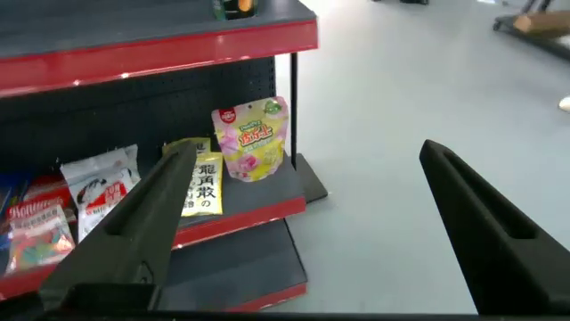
Measured from the camera, the pink-green bag at (252, 138) is 2.2 ft away.
With point (546, 123) set to zero depth, point (520, 33) sits at 2.3 ft.
Looking at point (201, 237) and point (539, 125), what sits nearer the lens is point (201, 237).
In terms of distance to the camera, between point (450, 67) and point (20, 52) the larger belongs to point (450, 67).
The camera sees point (427, 215) at a depth of 4.3 ft.
